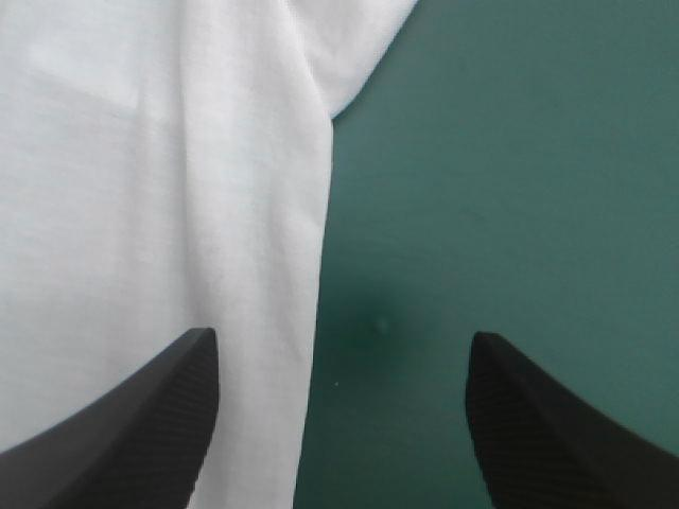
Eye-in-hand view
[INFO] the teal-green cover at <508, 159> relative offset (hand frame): Right by 6cm; up by 3cm; forward by 8cm.
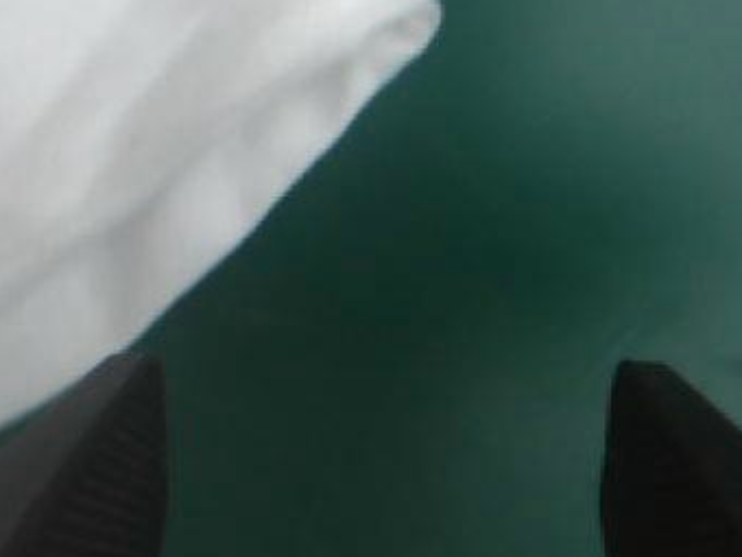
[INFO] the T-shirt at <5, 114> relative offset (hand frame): Left by 5cm; up by 3cm; forward by 4cm.
